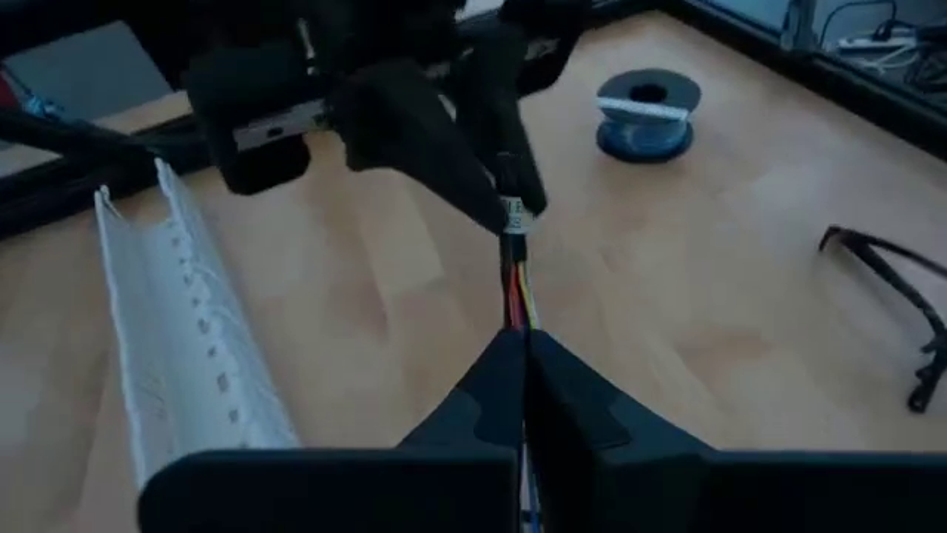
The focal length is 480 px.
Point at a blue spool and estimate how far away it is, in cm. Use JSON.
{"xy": [648, 98], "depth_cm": 33.3}
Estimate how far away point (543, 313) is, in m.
0.276
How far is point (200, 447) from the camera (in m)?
0.245
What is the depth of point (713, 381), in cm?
23.5
